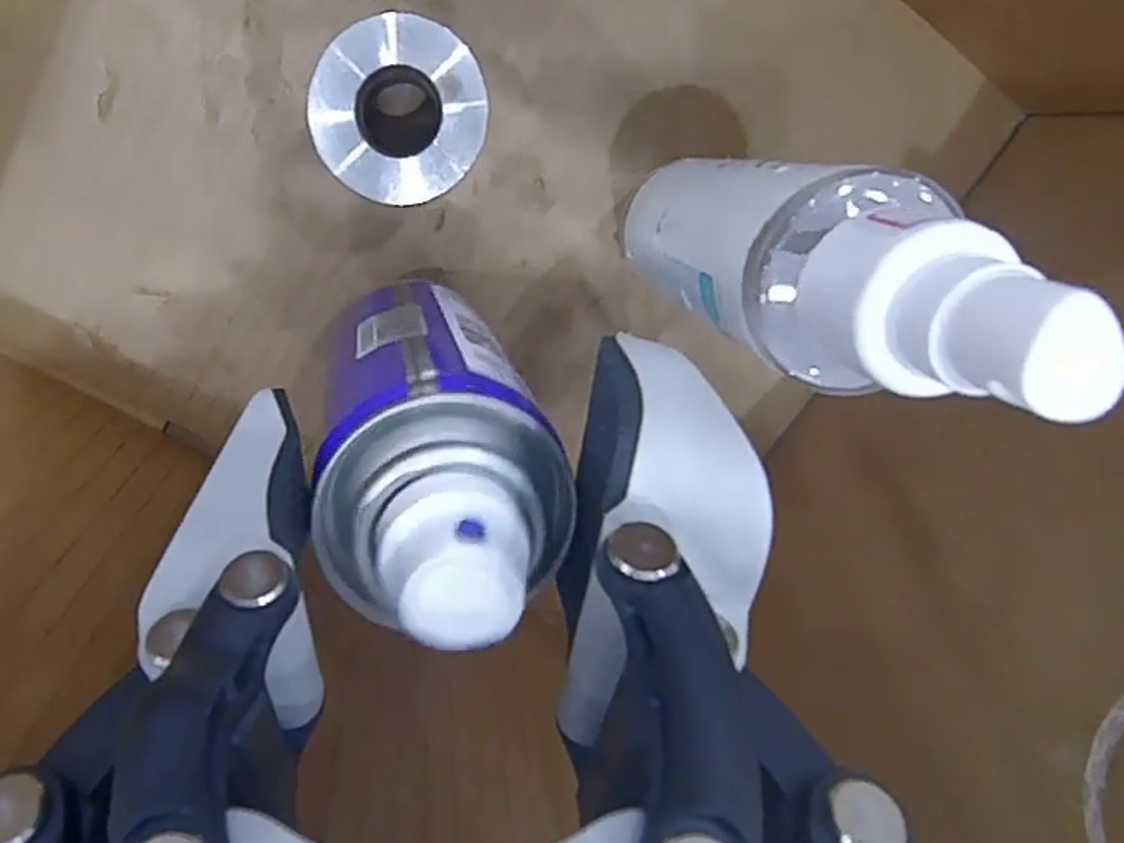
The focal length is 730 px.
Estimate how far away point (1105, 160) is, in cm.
18.5
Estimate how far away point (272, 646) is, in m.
0.082
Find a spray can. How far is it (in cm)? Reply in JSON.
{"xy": [440, 480], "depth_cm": 9.8}
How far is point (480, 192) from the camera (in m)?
0.218
